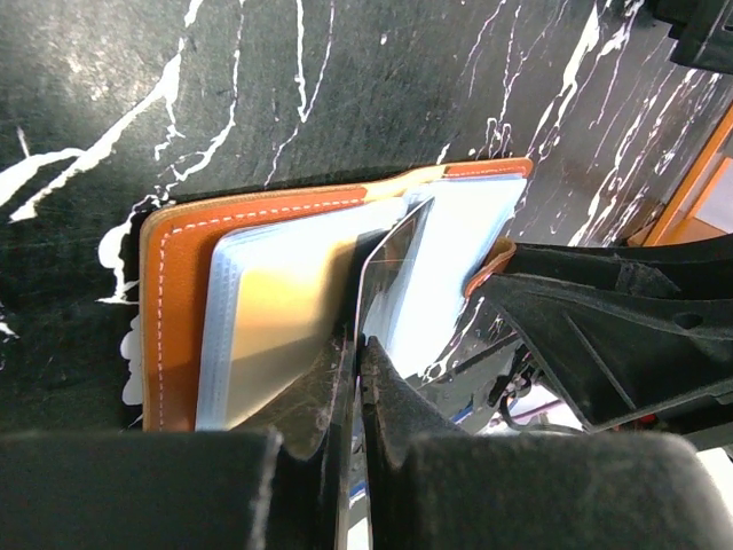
What's the range from the camera to pixel (397, 120)?
approx. 13.3 centimetres
What depth does the camera see pixel (131, 204) at?
approx. 9.0 centimetres
distance from camera to pixel (683, 504)?
approx. 3.1 centimetres
depth of pixel (228, 124)
approx. 9.6 centimetres
